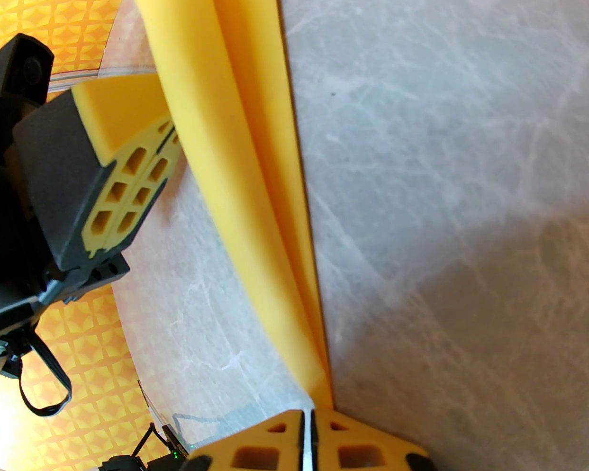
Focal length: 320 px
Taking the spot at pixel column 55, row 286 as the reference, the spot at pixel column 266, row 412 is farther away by 3.6 cm.
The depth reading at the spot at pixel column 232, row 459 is 5.8 cm.
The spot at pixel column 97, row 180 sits 7.6 cm from the camera.
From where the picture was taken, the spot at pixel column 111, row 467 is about 27.8 cm away.
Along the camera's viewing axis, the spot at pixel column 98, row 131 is 7.4 cm out.
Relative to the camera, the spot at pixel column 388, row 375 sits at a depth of 6.7 cm.
